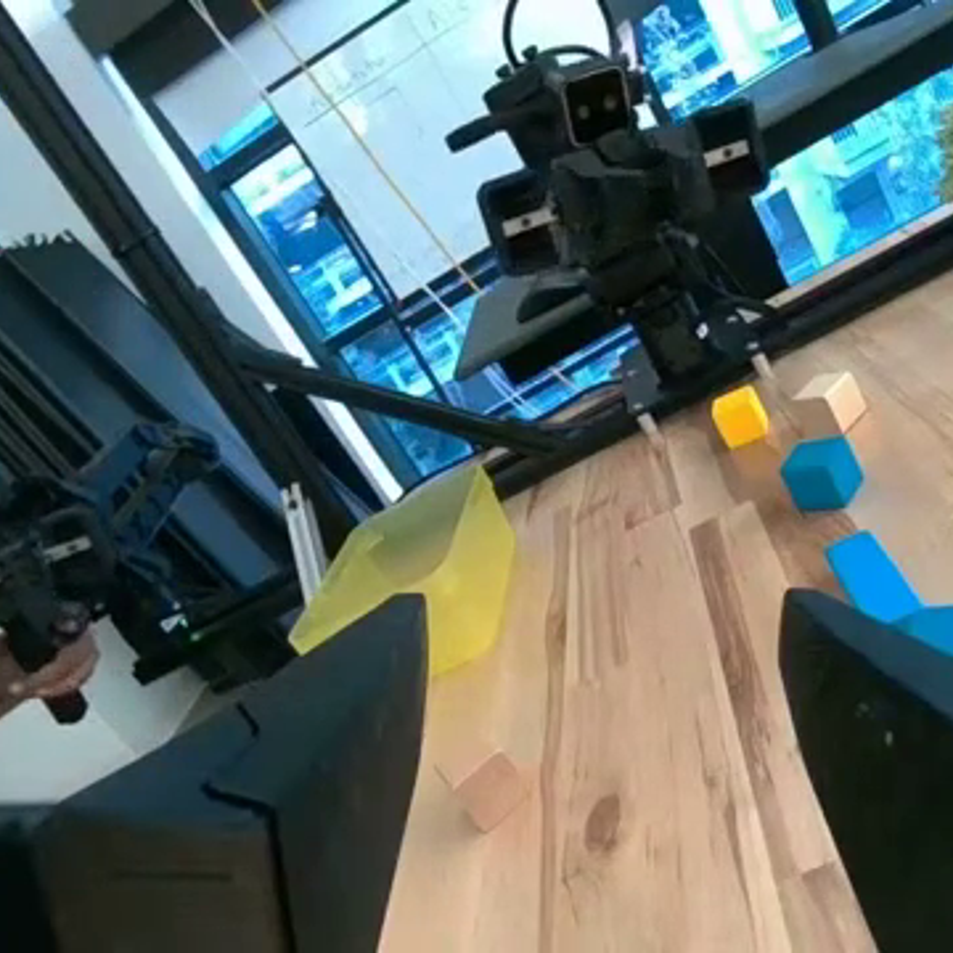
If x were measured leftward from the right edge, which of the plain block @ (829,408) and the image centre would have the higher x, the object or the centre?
the centre
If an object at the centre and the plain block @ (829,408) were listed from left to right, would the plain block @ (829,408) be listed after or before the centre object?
after
